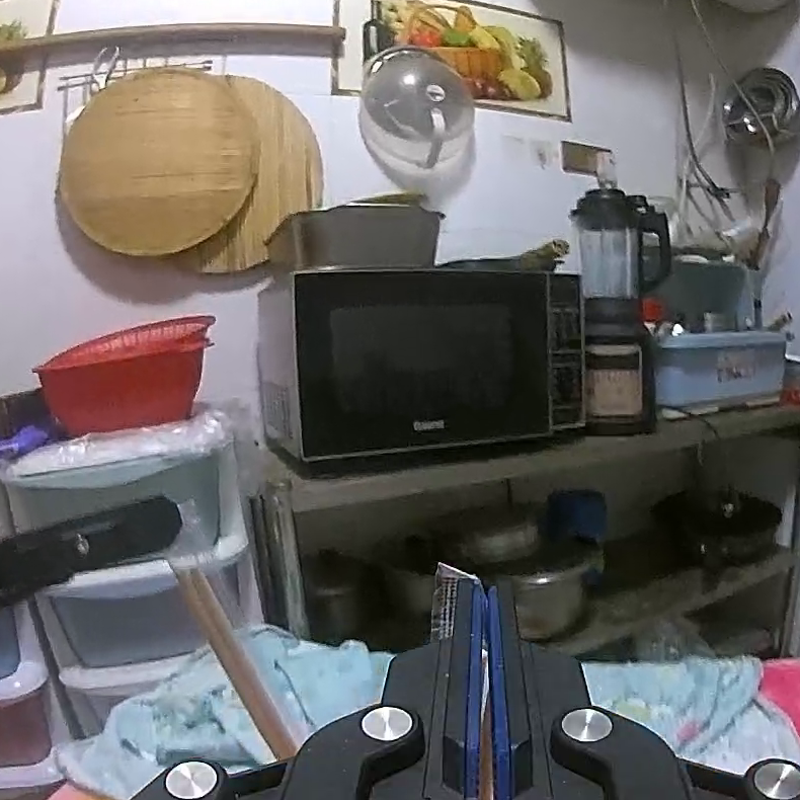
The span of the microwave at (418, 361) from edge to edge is 25.9 cm.
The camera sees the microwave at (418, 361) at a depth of 86.7 cm.
